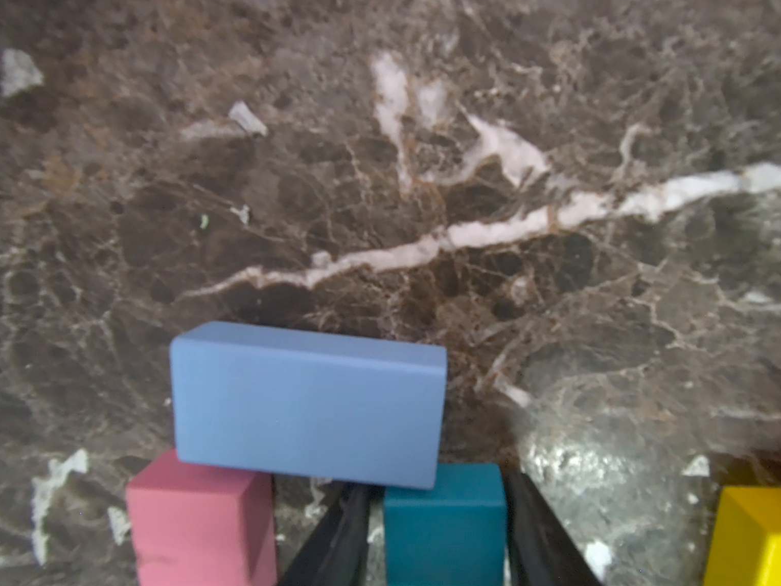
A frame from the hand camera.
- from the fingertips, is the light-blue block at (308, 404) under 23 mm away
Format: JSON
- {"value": false}
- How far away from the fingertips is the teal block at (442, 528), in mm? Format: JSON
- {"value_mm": 14}
